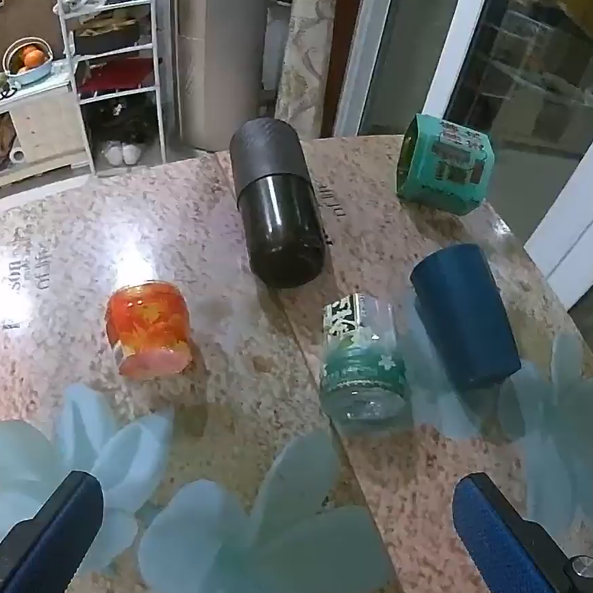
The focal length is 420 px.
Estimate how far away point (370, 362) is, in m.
0.284
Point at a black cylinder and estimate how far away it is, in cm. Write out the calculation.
Position in the image: (276, 198)
Endpoints: (239, 210), (313, 194)
Apparent size = √((313 − 239)² + (210 − 194)²) = 76 px
Physical size ≈ 6.8 cm
Distance = focal length × physical size ÷ apparent size = 420 × 6.8 ÷ 76 = 37.6 cm
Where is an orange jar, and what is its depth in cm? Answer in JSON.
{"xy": [146, 316], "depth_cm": 28.6}
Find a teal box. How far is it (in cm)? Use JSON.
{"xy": [447, 161], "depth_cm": 39.1}
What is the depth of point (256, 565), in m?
0.272
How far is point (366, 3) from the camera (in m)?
1.062
